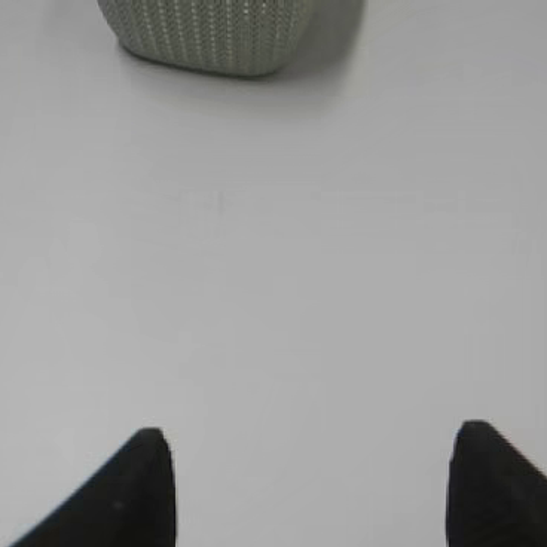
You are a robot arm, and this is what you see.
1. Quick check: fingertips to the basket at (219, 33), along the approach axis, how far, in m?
0.380 metres
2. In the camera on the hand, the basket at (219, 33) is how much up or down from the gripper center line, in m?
0.053 metres up
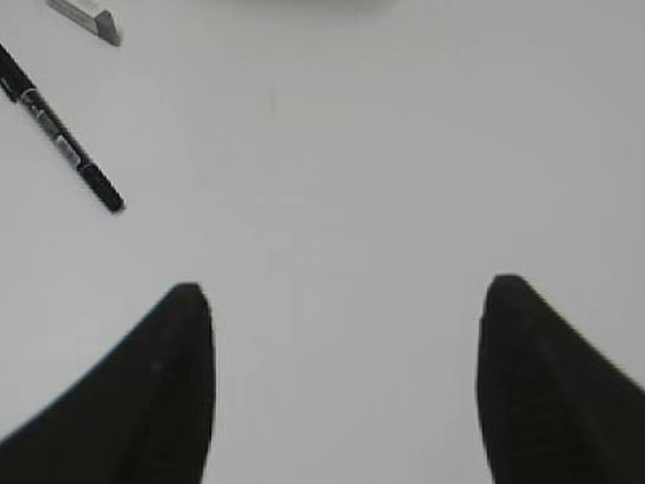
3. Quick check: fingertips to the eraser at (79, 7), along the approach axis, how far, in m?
0.363 metres
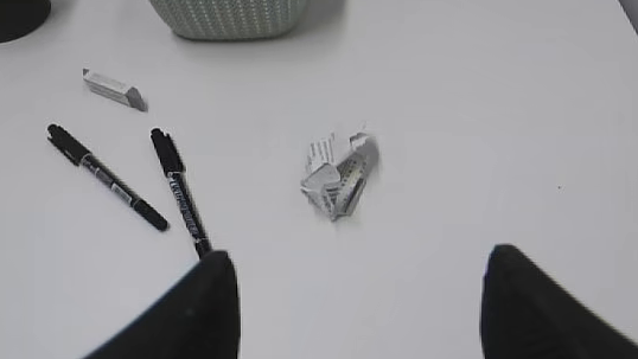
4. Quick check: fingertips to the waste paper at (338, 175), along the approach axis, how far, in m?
0.261 metres
